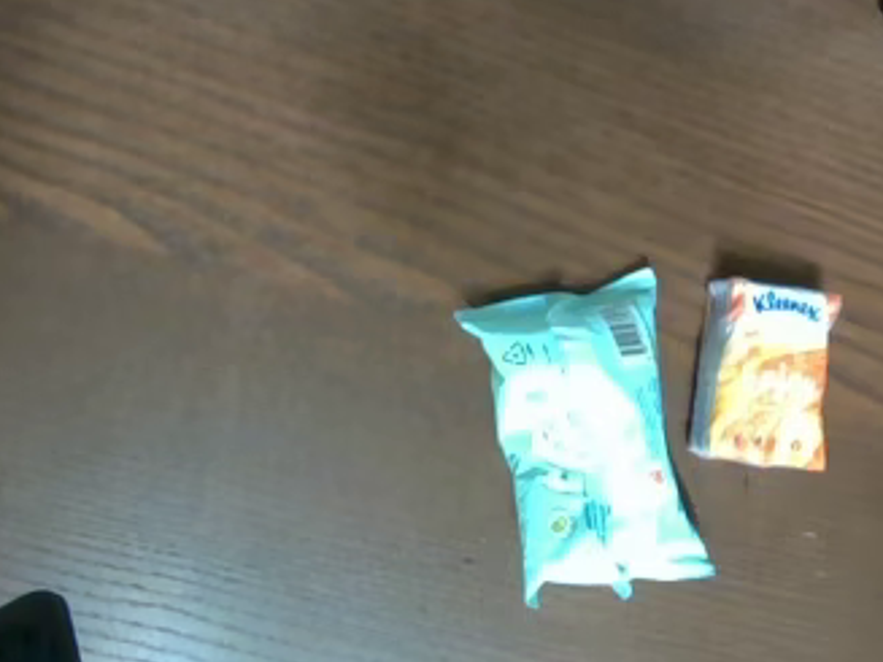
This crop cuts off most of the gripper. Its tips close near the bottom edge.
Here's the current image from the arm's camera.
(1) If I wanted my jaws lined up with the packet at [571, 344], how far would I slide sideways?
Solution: 0.031 metres to the right
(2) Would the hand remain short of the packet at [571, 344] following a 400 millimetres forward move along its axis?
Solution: no
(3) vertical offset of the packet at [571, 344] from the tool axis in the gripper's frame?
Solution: 0.078 metres down
